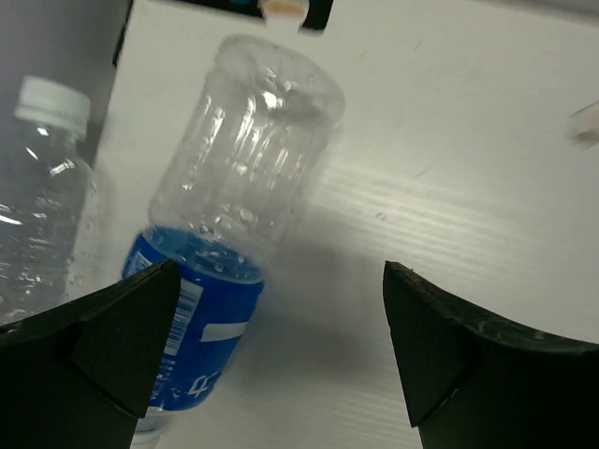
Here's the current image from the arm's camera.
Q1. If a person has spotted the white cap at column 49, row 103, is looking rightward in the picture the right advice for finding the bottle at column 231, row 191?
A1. Yes.

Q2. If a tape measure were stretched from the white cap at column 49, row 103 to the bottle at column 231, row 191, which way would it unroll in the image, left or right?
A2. Right.

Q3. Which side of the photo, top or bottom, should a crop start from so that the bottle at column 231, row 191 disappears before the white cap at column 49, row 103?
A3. Bottom.

